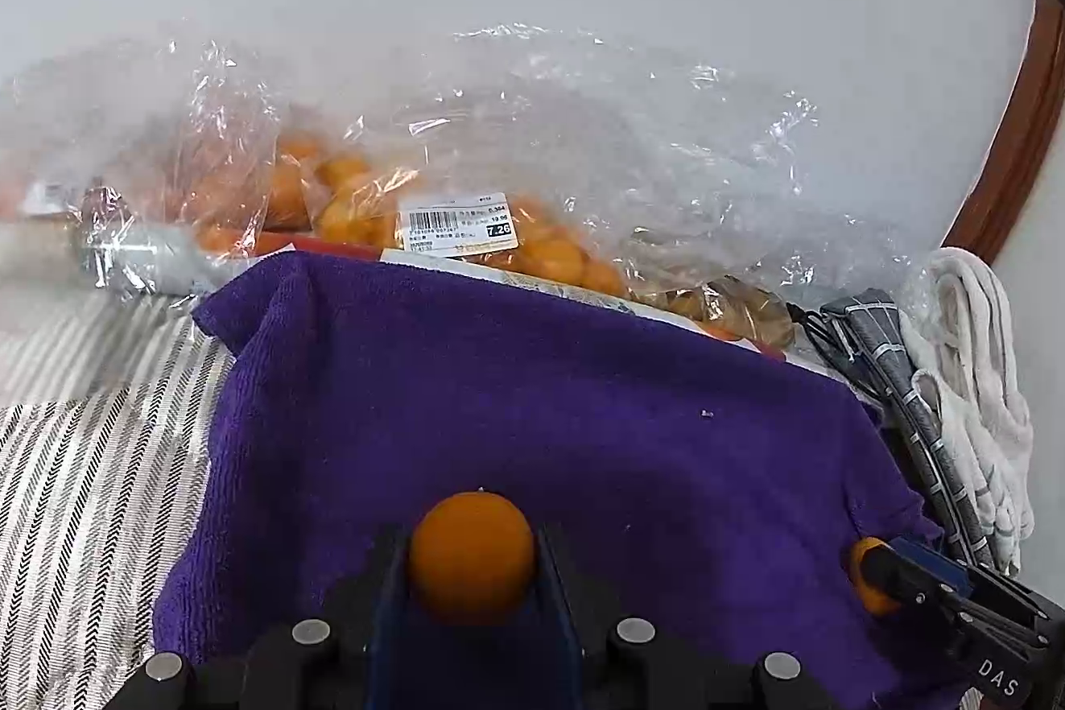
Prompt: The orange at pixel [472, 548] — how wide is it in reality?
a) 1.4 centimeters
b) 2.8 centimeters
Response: b) 2.8 centimeters

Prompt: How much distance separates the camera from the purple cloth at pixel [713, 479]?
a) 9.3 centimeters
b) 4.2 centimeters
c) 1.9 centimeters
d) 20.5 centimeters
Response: d) 20.5 centimeters

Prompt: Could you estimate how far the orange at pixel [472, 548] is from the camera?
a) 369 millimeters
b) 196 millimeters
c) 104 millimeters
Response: c) 104 millimeters

